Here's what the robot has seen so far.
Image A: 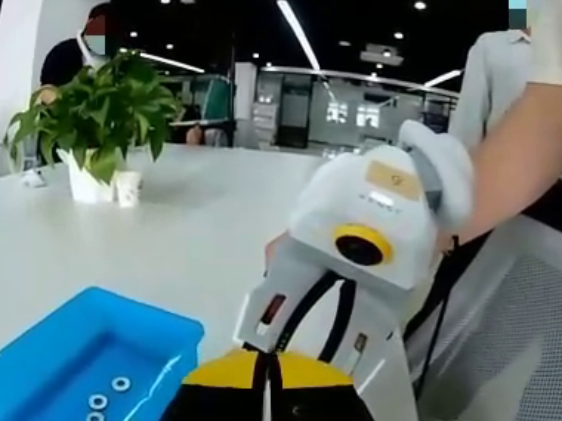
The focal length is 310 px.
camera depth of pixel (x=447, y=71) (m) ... 4.52
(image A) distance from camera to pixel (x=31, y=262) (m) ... 0.34
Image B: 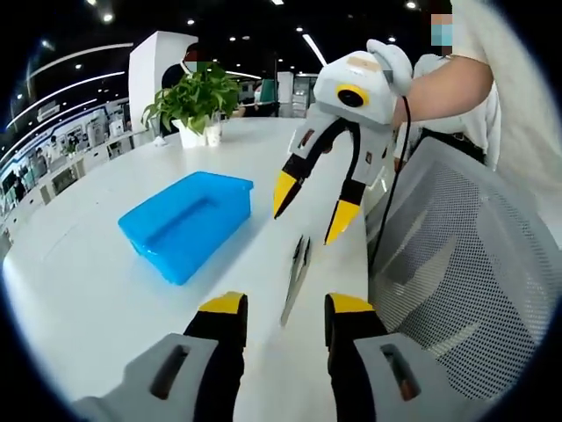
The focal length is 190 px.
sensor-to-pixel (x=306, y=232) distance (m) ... 0.25
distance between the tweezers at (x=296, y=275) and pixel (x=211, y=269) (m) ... 0.09
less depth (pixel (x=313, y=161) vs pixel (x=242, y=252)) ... pixel (x=313, y=161)
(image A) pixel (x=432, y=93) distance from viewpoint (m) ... 4.70
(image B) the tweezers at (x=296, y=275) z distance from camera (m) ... 0.19
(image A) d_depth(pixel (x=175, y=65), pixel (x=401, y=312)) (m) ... 4.23
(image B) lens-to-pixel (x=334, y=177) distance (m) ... 0.41
